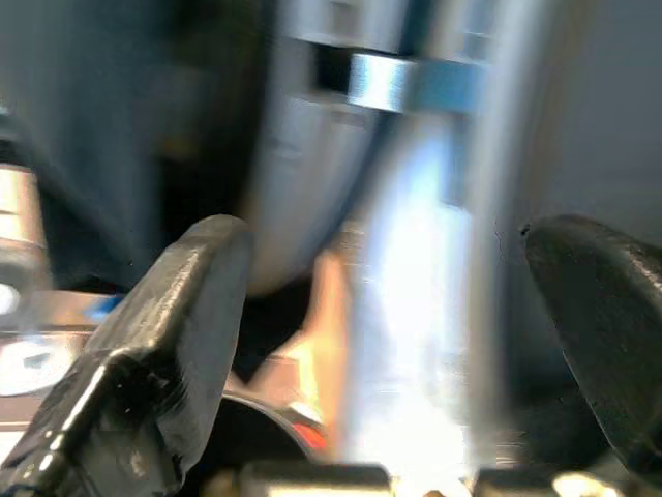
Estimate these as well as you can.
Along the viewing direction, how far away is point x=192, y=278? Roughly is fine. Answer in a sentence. That's 6cm.
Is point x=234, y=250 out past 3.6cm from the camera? Yes.
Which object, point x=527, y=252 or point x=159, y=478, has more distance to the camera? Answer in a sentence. Point x=527, y=252 is further away.
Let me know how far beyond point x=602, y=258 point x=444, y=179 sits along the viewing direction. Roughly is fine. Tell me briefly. Just about 9cm.
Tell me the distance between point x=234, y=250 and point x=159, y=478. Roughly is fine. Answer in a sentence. It comes to 4cm.
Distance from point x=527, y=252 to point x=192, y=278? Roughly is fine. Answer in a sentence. I get 8cm.
